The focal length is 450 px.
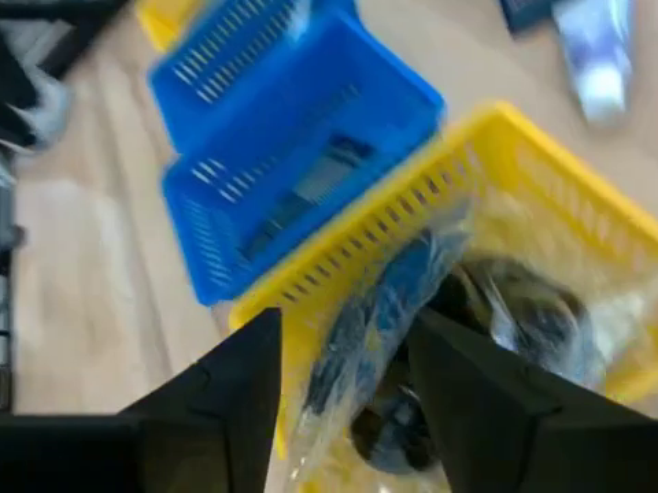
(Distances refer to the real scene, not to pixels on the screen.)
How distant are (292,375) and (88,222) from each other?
1.056 feet

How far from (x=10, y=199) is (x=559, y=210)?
0.623 m

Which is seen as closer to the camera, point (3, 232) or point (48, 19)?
point (3, 232)

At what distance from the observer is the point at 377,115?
281 mm

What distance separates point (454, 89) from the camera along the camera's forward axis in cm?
26.4

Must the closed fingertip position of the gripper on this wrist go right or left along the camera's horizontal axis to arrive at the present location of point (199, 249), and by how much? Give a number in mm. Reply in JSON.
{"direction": "left", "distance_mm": 78}

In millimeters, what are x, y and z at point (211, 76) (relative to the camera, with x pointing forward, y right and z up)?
(360, -97, 141)

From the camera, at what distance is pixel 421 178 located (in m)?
0.191

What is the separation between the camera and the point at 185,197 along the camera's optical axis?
11.11 inches

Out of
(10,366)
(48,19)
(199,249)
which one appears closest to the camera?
(199,249)

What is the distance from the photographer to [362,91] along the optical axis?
29.1 centimetres

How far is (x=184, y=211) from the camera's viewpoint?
0.882 ft

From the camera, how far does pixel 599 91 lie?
20.1 centimetres

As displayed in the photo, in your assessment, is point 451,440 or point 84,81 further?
point 84,81

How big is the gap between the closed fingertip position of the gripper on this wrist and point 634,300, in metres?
0.099

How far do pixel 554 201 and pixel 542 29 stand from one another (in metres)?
0.127

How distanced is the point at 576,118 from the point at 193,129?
246 millimetres

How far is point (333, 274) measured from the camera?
0.211 meters

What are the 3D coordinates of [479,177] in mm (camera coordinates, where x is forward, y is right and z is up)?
(200, 66, 31)

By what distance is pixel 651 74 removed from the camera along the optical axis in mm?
212

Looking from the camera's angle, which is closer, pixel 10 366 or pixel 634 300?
pixel 634 300

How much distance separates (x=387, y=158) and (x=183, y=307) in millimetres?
191

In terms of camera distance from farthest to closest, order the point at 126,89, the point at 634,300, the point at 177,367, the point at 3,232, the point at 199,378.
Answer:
1. the point at 3,232
2. the point at 126,89
3. the point at 177,367
4. the point at 634,300
5. the point at 199,378

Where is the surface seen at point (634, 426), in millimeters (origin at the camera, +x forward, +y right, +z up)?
(44, 29, -17)

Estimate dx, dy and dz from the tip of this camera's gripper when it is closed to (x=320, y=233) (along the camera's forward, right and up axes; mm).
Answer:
(98, -8, 25)

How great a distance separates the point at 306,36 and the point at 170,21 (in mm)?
233

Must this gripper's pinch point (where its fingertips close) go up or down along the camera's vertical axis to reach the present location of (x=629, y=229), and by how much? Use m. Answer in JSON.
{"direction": "up", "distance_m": 0.024}
